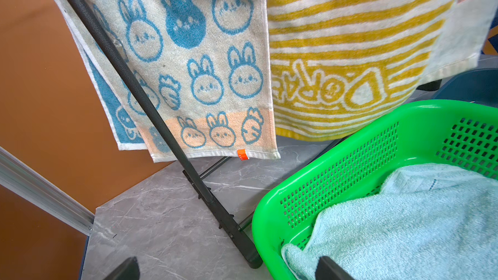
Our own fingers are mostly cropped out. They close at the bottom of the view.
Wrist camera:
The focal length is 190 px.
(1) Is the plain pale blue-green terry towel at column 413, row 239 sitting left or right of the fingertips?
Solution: Right.
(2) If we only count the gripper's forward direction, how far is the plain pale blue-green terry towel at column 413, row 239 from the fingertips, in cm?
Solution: 9.9cm.
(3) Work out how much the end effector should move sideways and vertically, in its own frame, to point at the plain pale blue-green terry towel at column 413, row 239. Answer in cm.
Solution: Right by 22.5cm, down by 9.2cm.
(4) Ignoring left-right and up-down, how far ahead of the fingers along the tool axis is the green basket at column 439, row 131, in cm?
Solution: 23.4cm.
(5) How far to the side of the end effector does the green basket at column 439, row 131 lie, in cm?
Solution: Right by 35.0cm.
